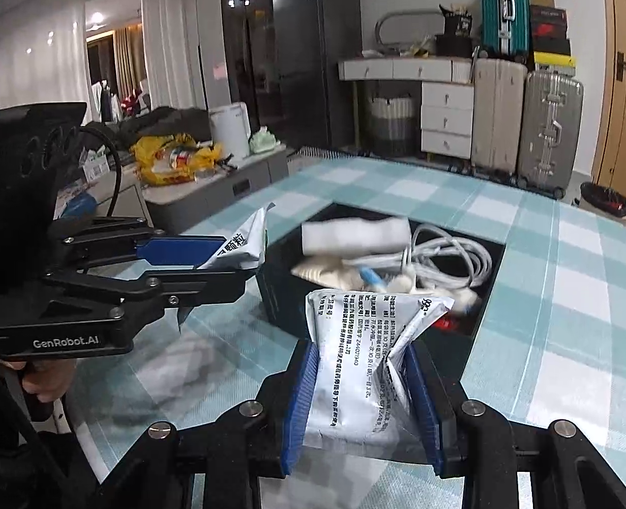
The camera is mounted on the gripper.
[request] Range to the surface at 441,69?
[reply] That's 1545 mm.
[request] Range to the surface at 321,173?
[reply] That's 626 mm.
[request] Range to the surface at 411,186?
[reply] That's 529 mm.
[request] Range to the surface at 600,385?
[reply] That's 159 mm.
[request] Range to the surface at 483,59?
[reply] That's 1330 mm.
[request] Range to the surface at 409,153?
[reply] That's 2072 mm.
